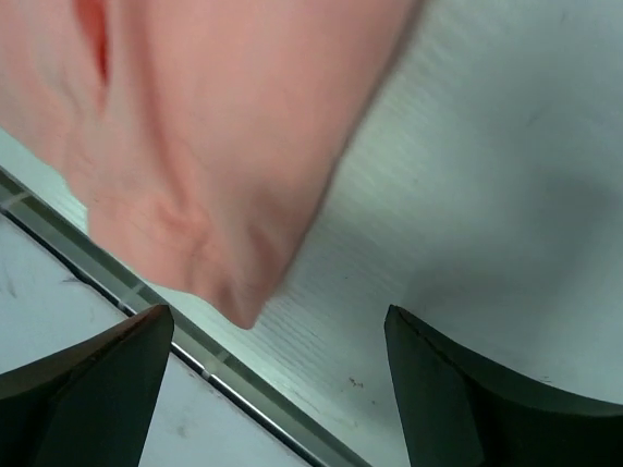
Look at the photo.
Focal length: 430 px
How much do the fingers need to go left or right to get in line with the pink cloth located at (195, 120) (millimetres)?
28mm left
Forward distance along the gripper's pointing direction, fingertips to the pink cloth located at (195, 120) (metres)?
0.046m
